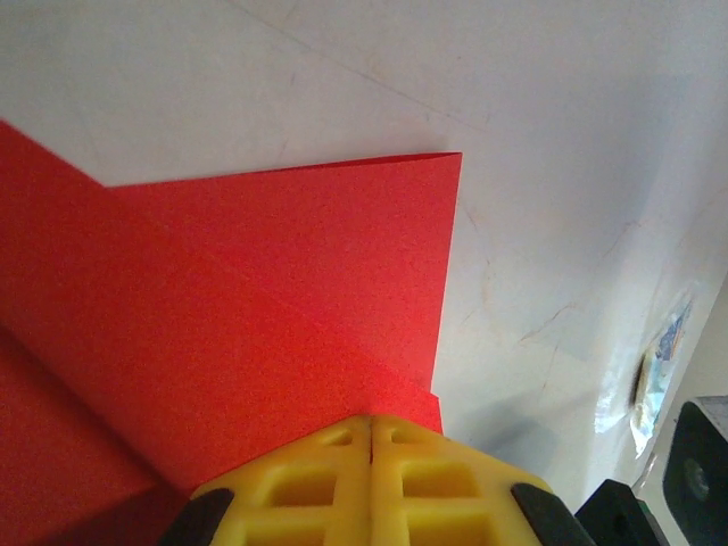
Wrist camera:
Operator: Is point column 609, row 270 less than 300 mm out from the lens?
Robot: Yes
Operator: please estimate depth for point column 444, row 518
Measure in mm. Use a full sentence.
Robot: In camera coordinates, point column 444, row 518 has a depth of 58 mm.
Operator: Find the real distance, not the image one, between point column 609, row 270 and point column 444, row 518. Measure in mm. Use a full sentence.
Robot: distance from point column 609, row 270 to point column 444, row 518 is roughly 169 mm
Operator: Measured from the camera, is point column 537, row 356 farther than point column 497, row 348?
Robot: Yes
